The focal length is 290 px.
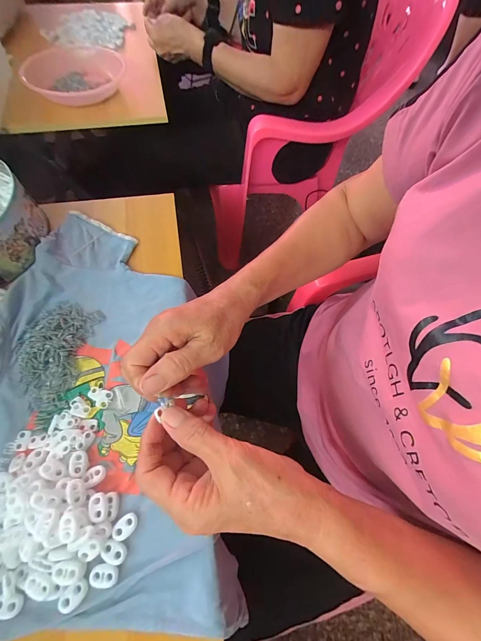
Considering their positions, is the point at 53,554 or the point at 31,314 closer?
the point at 53,554

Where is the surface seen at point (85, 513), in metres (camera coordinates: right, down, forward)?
(-0.134, 0.167, 0.251)

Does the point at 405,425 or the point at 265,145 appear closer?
the point at 405,425

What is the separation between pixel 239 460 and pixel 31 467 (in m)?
0.21

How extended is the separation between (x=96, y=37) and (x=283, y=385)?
953mm

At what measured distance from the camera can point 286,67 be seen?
0.61m

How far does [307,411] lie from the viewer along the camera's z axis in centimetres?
37.5

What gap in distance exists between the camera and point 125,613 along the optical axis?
0.23 m

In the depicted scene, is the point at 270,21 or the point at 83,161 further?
the point at 83,161

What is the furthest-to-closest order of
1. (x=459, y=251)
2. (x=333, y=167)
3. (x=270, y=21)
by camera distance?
(x=333, y=167) > (x=270, y=21) > (x=459, y=251)

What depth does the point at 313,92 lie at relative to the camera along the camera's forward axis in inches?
24.80

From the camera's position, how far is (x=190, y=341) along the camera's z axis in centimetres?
23.7

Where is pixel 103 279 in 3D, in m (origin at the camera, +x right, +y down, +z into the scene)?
(-0.179, -0.054, 0.376)

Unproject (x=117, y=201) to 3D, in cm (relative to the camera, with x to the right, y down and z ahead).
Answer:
(-19.2, -18.7, 45.2)

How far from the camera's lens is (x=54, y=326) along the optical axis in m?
0.33

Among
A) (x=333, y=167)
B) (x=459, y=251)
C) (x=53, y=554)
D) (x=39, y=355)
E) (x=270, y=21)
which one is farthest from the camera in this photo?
(x=333, y=167)

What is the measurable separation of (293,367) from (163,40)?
2.505ft

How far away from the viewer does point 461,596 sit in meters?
0.19

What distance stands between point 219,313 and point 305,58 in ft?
2.00

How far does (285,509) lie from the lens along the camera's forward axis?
7.24 inches

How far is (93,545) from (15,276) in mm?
322

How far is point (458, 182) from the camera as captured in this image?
0.583ft

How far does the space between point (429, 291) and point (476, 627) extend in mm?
220
